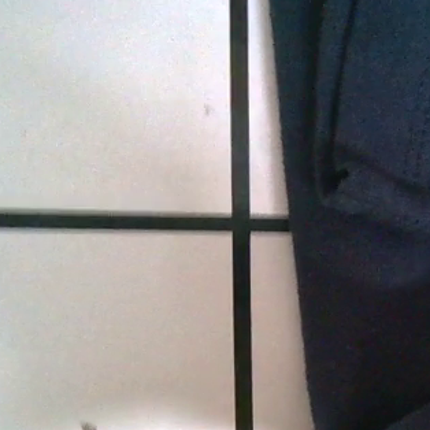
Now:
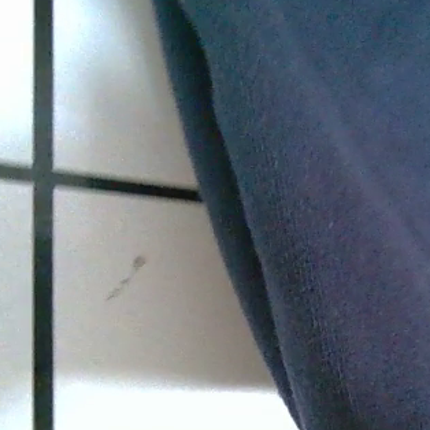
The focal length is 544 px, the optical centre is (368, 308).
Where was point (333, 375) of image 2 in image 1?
moved
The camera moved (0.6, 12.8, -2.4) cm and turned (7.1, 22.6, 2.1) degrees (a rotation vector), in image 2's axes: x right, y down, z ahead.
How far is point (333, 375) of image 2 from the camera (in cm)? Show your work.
In image 1: it moved, so can't triangulate
Estimated depth ≈ 9.2 cm
